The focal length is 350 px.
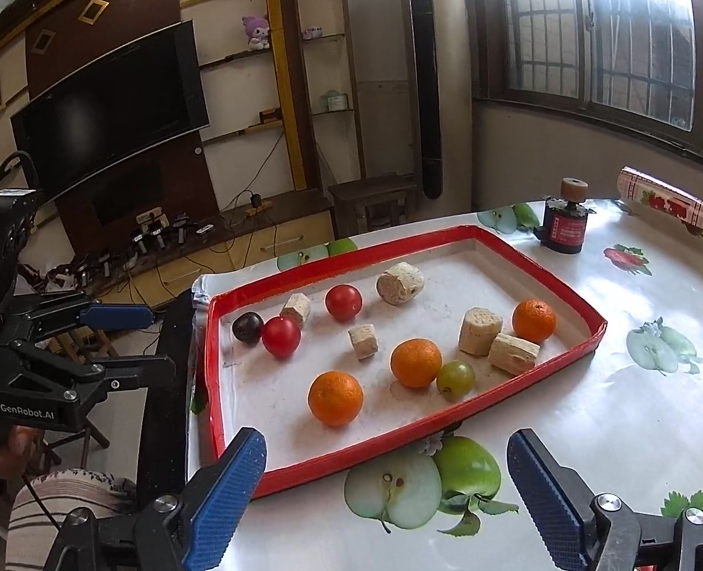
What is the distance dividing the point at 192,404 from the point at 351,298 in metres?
0.155

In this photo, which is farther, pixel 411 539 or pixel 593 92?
pixel 593 92

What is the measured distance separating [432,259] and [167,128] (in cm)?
189.1

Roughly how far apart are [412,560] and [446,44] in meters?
2.067

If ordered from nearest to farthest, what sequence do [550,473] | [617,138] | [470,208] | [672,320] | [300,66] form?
[550,473] → [672,320] → [617,138] → [300,66] → [470,208]

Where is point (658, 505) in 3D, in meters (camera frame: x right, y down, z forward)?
(0.189, 0.128, 0.113)

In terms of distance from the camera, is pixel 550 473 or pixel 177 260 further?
pixel 177 260

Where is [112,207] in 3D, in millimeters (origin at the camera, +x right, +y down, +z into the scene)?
(-1484, -541, 1740)

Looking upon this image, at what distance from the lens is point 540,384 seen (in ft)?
0.715

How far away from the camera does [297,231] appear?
1825 mm

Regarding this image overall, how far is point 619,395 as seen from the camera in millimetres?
192

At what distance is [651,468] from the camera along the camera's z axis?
0.136 metres

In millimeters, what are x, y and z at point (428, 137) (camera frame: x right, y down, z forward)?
(414, -867, 1825)

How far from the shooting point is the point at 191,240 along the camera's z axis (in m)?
1.787

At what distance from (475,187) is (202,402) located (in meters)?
2.271

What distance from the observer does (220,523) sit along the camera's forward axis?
0.070 metres

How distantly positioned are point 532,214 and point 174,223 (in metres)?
1.844

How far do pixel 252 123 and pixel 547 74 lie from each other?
1.751 meters

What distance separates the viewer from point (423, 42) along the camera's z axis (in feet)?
5.005

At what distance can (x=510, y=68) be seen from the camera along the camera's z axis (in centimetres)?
169.2

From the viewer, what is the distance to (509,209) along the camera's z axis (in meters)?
0.432

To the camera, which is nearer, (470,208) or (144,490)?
(144,490)

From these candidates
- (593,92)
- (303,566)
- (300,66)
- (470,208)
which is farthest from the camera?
(470,208)
